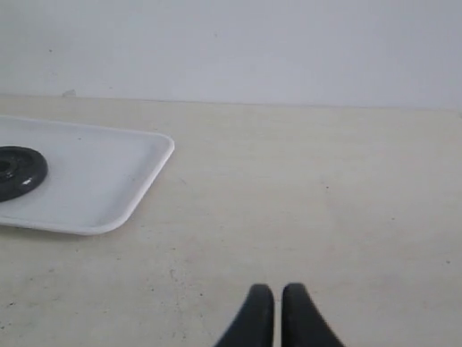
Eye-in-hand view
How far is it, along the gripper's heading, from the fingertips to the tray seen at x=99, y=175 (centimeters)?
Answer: about 35.1 cm
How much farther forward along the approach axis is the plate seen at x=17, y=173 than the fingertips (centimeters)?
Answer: about 32.2 cm
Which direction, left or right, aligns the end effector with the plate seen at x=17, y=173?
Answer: left
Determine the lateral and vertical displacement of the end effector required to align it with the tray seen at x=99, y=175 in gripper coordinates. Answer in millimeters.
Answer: left: 193 mm; down: 73 mm
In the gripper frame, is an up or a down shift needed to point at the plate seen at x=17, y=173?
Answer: down
